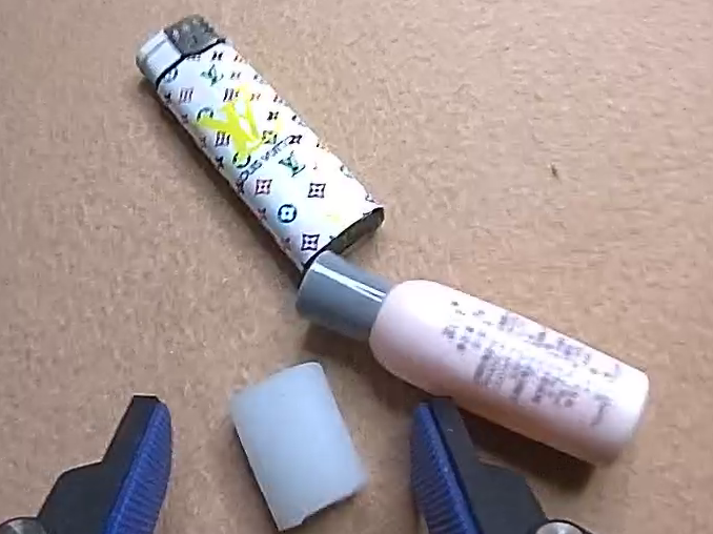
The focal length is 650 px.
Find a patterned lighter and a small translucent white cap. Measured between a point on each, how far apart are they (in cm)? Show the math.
Patterned lighter: at (305, 197), depth: about 14.3 cm
Small translucent white cap: at (287, 419), depth: about 12.5 cm
Gap across the image: about 4.5 cm
Depth gap = 14.3 - 12.5 = 1.8 cm
Distance = sqrt(gap across the image^2 + depth gap^2) = sqrt(4.5^2 + 1.8^2) = 4.8 cm
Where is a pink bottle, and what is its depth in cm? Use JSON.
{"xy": [527, 377], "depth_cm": 11.2}
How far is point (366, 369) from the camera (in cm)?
13.8
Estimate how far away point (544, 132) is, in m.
0.147
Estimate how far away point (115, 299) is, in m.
0.158
